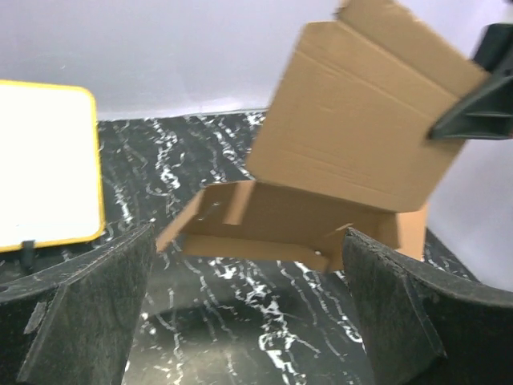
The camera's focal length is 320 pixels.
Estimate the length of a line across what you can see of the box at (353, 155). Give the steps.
Real size: about 29.4 cm
Opposite edges: (281, 259), (437, 36)
Size in pixels = sqrt((437 - 281)^2 + (259 - 36)^2) = 272 px
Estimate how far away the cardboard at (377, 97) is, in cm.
25.0
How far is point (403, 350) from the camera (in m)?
0.089
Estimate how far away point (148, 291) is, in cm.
42.1
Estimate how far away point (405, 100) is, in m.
0.271
